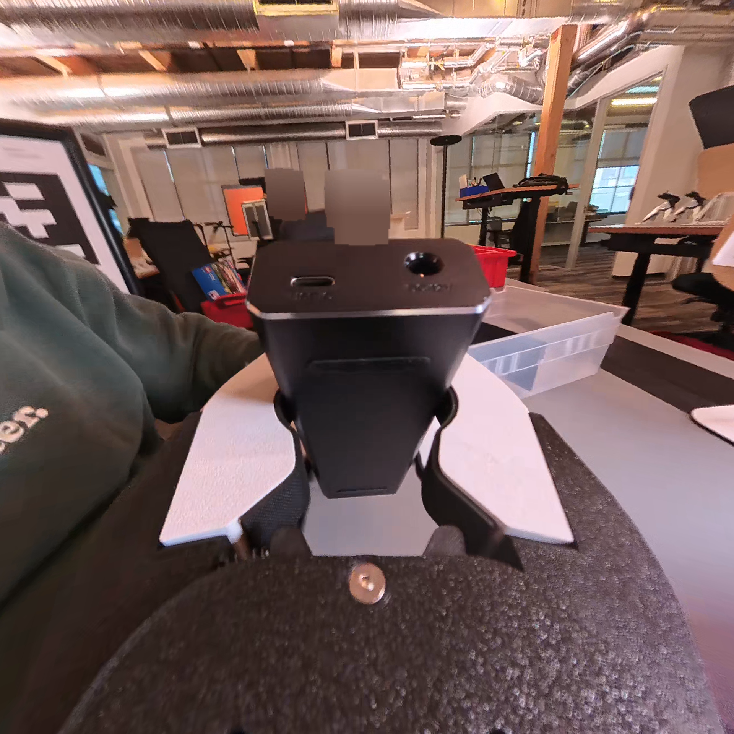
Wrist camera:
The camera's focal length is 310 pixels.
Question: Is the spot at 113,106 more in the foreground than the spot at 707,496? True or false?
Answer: false

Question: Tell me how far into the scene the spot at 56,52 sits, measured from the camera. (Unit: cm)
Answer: 313

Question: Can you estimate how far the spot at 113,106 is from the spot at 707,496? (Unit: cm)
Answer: 677

